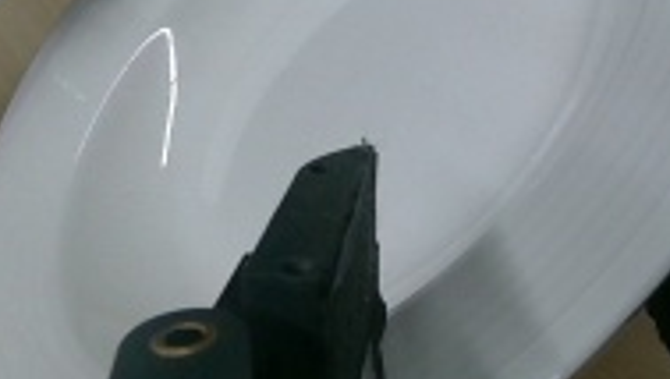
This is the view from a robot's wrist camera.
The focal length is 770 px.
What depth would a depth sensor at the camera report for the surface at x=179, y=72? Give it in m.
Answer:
roughly 0.228 m
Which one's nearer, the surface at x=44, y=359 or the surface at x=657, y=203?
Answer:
the surface at x=657, y=203
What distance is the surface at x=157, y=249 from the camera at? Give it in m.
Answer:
roughly 0.202 m
